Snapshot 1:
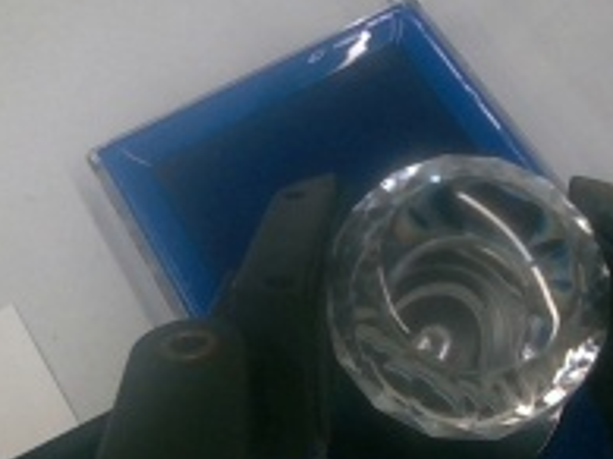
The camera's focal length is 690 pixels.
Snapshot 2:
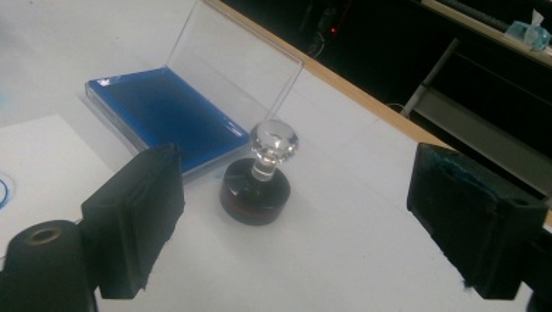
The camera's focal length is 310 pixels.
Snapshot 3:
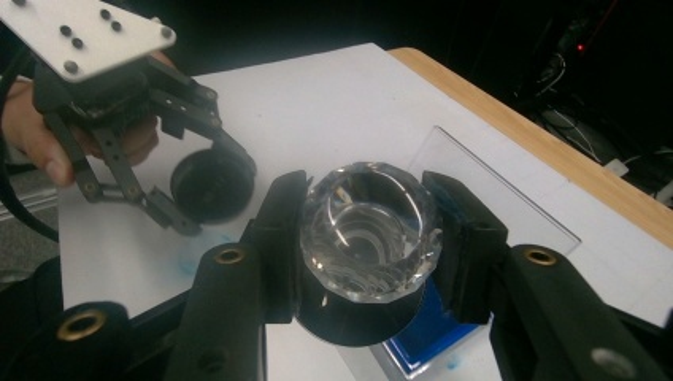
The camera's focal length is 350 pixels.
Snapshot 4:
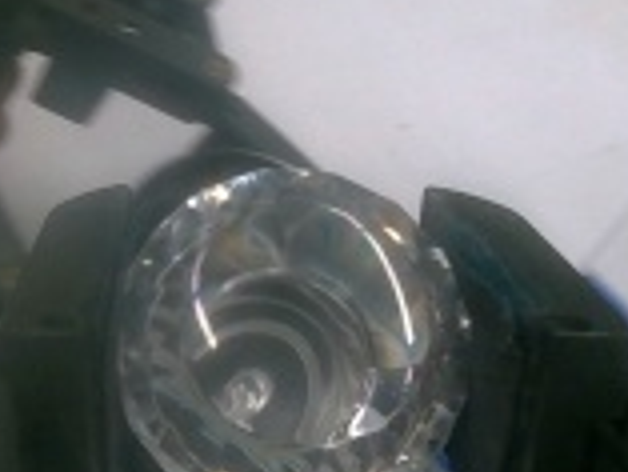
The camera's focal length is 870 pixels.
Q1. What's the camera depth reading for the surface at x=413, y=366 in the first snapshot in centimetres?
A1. Roughly 8.2 centimeters

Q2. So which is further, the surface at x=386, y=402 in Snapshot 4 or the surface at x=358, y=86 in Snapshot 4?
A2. The surface at x=358, y=86 in Snapshot 4

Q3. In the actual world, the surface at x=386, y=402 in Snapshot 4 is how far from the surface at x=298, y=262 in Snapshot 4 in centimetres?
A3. Roughly 1.7 centimeters

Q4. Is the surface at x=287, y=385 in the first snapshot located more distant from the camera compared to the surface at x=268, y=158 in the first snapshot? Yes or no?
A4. No

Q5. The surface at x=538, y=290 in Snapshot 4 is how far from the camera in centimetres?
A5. Roughly 8.5 centimeters

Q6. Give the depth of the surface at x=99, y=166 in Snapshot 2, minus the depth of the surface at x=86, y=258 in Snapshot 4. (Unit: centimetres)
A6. 14.6 centimeters

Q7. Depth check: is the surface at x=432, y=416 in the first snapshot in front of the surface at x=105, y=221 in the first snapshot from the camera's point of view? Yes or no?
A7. Yes

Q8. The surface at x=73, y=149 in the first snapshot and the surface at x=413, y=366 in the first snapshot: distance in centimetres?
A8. Roughly 12.1 centimeters

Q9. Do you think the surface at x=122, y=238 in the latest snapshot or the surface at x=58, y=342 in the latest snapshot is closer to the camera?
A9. The surface at x=58, y=342 in the latest snapshot

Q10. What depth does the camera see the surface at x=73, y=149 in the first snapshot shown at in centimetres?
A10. Roughly 17.5 centimeters

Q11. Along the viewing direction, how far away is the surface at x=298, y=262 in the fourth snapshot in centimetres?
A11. Roughly 9.1 centimeters

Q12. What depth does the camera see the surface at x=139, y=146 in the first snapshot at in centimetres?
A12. Roughly 15.7 centimeters

